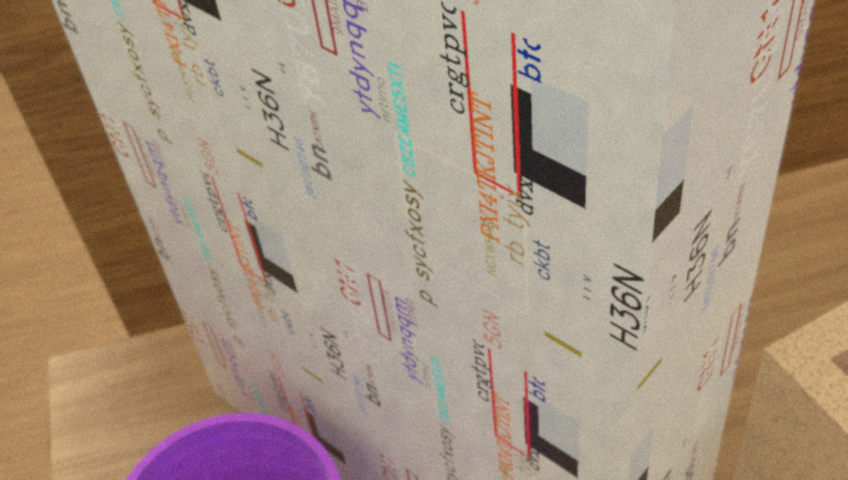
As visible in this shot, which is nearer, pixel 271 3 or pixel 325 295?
pixel 271 3

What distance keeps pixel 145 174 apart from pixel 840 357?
21.5cm

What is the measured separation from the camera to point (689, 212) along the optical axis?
0.207m

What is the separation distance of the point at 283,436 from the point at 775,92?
0.208 m

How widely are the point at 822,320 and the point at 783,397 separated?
2.5 cm

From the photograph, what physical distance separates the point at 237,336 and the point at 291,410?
3.6 cm

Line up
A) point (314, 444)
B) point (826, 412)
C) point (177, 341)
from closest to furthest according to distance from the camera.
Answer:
point (826, 412), point (314, 444), point (177, 341)

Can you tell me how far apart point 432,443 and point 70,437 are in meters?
0.192

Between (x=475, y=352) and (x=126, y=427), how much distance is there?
0.231 m

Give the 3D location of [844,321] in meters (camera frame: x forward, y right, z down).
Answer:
(0.313, 0.119, 0.023)

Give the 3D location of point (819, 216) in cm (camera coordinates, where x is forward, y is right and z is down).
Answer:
(49.6, 17.7, -1.1)

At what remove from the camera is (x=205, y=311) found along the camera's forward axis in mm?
399

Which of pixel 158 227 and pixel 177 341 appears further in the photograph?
pixel 177 341

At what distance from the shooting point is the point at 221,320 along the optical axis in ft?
1.290

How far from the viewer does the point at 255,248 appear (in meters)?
0.328

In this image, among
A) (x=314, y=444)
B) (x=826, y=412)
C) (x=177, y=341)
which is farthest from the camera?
(x=177, y=341)

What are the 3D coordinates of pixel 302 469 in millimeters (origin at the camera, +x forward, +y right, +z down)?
(375, -41, 78)

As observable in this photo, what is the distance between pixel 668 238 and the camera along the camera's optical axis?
20.4 centimetres

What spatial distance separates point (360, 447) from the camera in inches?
14.92

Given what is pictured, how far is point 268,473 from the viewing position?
386mm

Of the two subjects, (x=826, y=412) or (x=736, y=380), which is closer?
(x=826, y=412)

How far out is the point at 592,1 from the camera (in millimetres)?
170

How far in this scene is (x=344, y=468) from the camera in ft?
1.334
